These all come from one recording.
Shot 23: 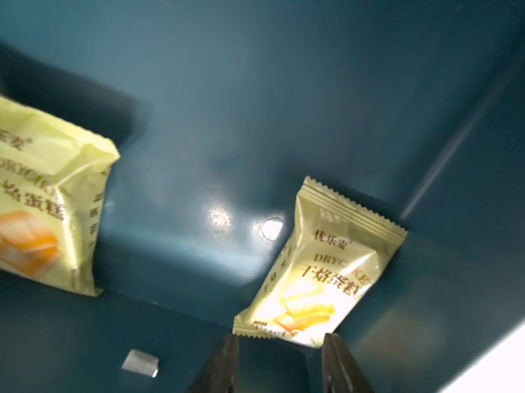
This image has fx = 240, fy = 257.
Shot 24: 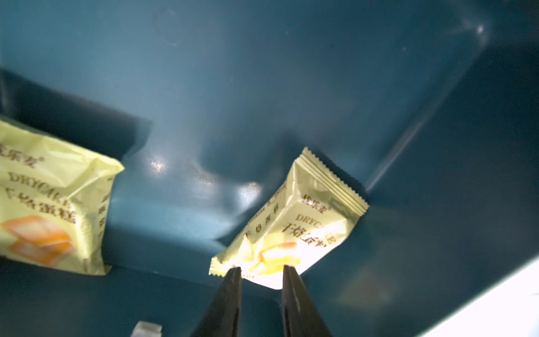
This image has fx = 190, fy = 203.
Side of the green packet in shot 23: right.
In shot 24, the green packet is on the left.
